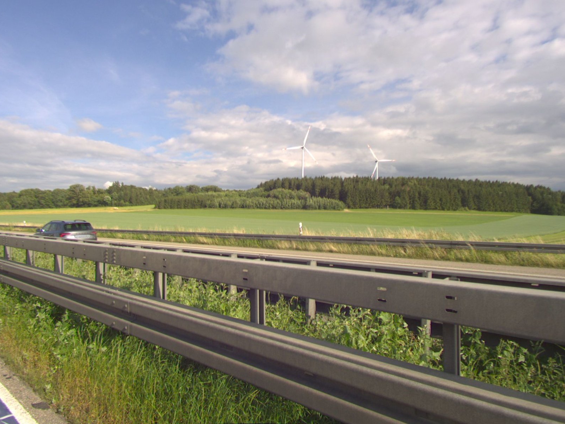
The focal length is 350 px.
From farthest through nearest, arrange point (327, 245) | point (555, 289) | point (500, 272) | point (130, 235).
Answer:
point (327, 245) → point (130, 235) → point (500, 272) → point (555, 289)

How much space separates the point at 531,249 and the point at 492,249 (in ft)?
3.78

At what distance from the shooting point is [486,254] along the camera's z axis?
538 inches

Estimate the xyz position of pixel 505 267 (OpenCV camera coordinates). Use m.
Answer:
(7.24, 1.76, 12.06)

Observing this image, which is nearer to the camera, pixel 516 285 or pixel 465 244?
pixel 516 285

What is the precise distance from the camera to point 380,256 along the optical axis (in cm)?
1557

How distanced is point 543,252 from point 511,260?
939mm

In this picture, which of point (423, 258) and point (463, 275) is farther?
point (423, 258)

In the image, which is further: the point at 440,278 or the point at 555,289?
the point at 440,278

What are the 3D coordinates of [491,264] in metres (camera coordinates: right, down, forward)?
(7.38, 1.80, 13.10)

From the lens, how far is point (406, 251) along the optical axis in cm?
1537

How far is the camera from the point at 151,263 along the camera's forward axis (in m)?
13.2

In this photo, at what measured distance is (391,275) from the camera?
34.1 ft

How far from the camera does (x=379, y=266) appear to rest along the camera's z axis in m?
12.2

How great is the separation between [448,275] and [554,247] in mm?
5079

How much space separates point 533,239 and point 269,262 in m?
9.54

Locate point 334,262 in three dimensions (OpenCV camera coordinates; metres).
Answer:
(1.92, 1.82, 13.32)

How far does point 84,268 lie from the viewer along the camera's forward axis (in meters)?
7.25

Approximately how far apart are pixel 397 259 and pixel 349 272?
453 cm

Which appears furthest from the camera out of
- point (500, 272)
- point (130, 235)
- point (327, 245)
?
point (327, 245)

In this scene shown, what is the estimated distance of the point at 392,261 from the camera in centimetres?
1368

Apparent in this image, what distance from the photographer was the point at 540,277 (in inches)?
390

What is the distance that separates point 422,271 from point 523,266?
4044 mm
